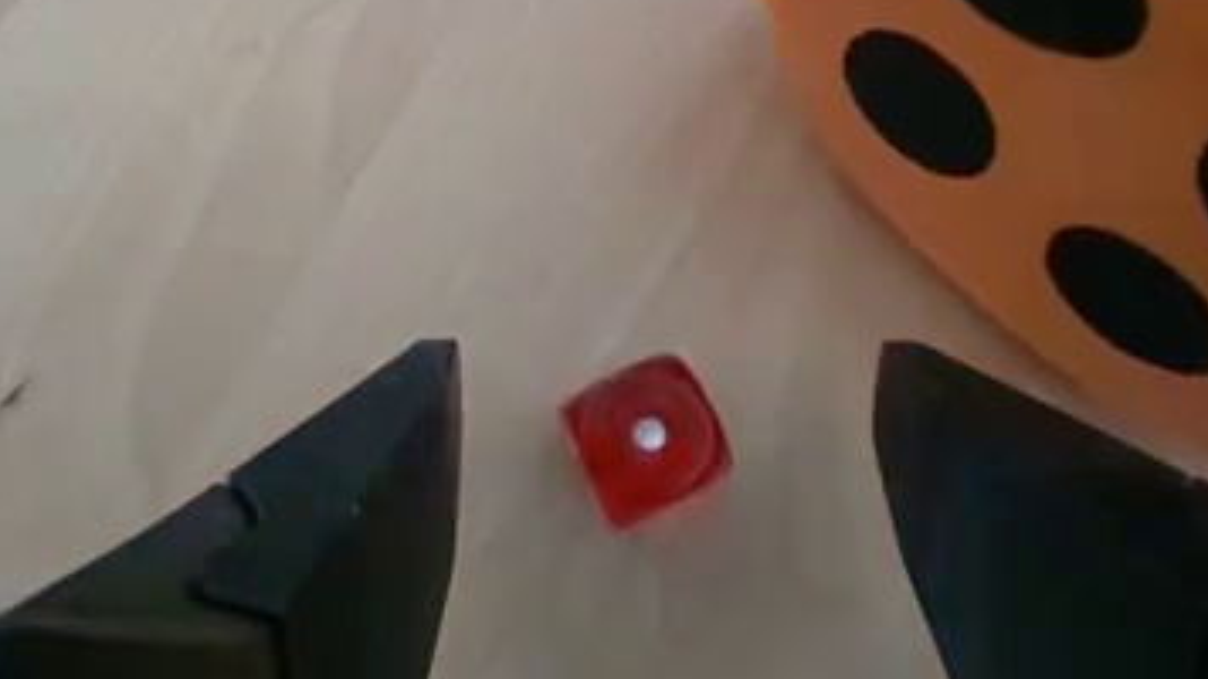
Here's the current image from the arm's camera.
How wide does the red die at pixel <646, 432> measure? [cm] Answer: 1.4 cm
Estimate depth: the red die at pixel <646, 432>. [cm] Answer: 10.8 cm
